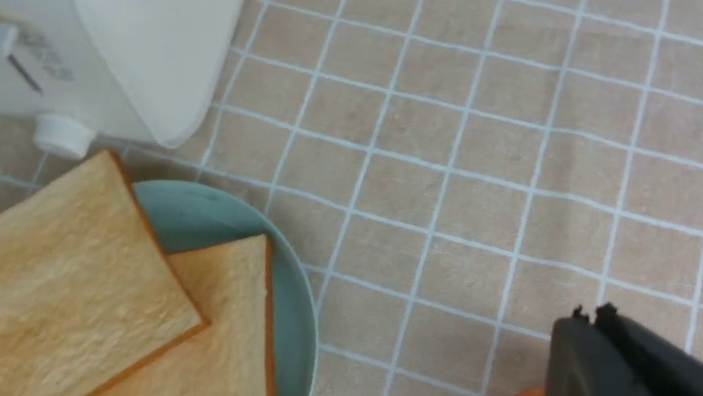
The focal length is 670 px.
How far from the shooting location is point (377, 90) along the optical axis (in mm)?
417

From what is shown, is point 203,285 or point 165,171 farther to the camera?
point 165,171

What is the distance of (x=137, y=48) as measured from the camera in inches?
11.82

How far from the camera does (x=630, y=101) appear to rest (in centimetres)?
40.2

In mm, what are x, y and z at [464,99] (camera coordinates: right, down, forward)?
(69, -60, 411)

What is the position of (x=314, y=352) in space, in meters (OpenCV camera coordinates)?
(-0.020, 0.081, 0.349)

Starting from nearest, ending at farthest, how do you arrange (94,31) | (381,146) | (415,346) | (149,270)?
(94,31), (149,270), (415,346), (381,146)

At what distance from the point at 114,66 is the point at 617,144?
27.8cm

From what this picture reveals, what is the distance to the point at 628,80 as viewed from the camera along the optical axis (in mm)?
407

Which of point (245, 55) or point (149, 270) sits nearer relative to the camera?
point (149, 270)

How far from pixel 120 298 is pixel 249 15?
0.211m

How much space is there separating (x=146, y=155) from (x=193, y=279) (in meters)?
0.099

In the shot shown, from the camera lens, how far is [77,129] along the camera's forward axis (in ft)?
1.179

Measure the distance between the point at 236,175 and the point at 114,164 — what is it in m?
0.071

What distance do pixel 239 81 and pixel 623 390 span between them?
1.197ft

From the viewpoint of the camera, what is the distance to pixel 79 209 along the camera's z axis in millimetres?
350

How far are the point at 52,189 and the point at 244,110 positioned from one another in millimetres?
122

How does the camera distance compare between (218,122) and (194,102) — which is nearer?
(194,102)

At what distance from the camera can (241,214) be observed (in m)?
0.380

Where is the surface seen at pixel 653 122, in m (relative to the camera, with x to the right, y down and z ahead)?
(0.176, -0.044, 0.397)

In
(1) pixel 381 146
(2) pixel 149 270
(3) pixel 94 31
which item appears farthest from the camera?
(1) pixel 381 146

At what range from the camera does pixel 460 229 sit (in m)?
0.384

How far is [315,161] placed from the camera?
1.324ft
